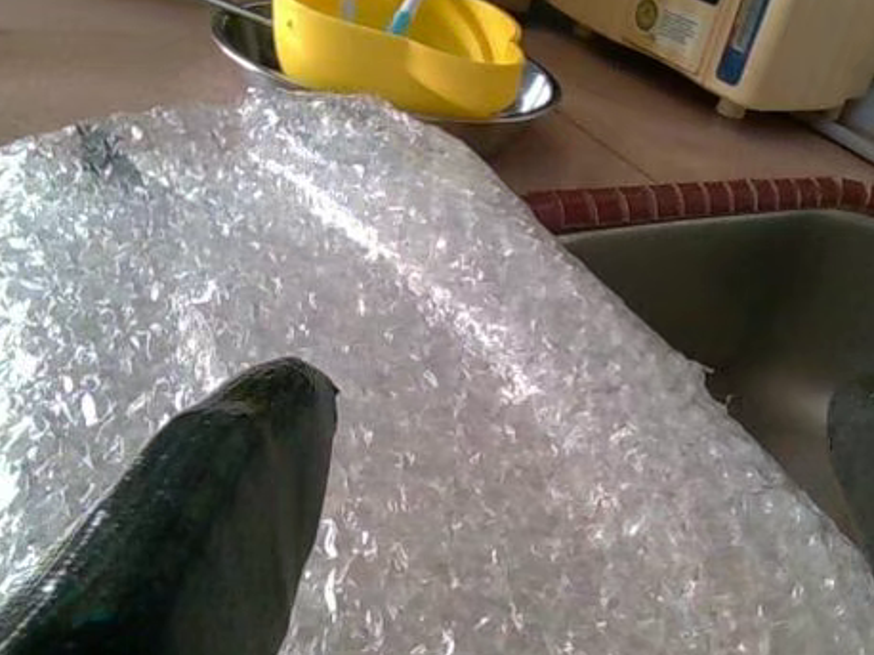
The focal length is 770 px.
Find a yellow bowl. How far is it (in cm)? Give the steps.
Position in the image: (458, 65)
Edge pixels: (273, 8), (522, 68)
Size in pixels = √((522 - 273)² + (68 - 8)²) = 256 px
True size ≈ 10.3 cm
Distance = focal length · true size / size in pixels = 770 · 10.3 / 256 = 31.0 cm
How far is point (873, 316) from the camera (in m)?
0.476
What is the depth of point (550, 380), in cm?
19.6
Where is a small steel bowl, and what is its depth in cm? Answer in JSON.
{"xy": [508, 123], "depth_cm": 33.2}
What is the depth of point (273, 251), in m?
0.222
